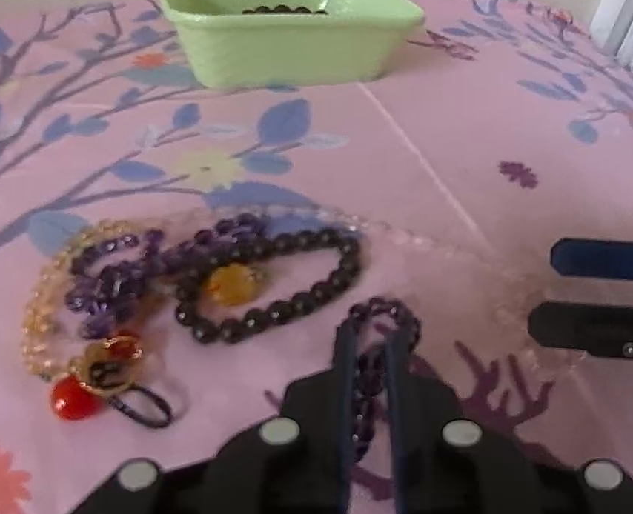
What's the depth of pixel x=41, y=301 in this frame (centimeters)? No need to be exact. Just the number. 15
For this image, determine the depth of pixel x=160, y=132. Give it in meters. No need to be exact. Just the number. 0.23
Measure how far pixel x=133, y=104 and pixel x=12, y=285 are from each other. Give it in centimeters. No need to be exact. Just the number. 14
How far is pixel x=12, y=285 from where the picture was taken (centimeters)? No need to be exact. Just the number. 16
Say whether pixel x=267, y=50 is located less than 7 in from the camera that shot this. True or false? False
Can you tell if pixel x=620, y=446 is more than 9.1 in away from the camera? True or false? False
